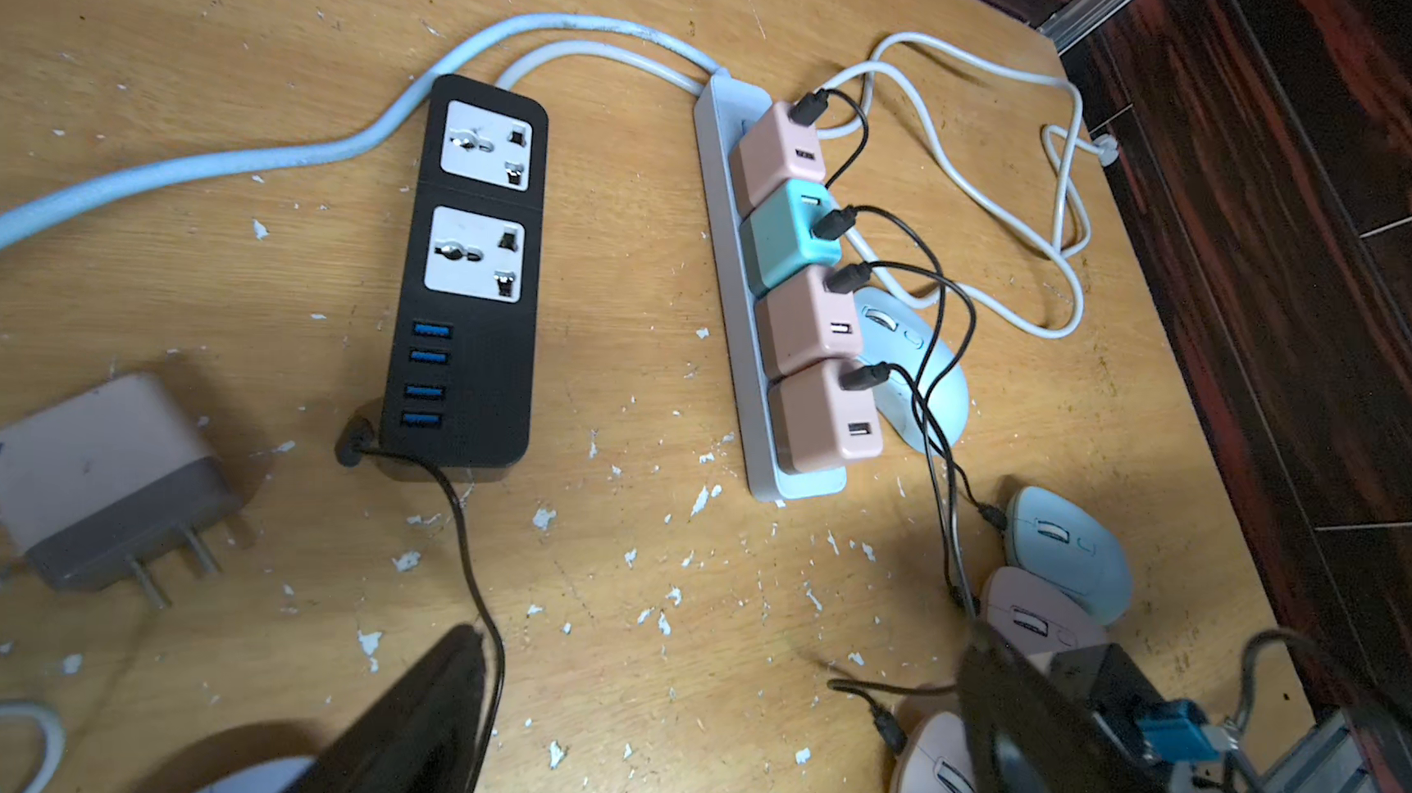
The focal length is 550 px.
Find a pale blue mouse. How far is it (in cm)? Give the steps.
Position in the image: (1071, 545)
Edges: (1005, 509), (1131, 594)
Apparent size = sqrt((1131 - 1005)^2 + (594 - 509)^2) = 152 px
Real size: about 9.0 cm
Depth = focal length * real size / apparent size = 550 * 9.0 / 152 = 32.6 cm
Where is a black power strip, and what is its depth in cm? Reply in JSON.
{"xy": [472, 265], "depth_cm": 21.5}
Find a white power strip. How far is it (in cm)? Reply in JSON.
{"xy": [735, 280], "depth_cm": 28.8}
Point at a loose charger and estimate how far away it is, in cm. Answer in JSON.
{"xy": [97, 478], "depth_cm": 15.4}
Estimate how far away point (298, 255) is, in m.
0.215
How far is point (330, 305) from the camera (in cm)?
21.4
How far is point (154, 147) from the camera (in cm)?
20.3
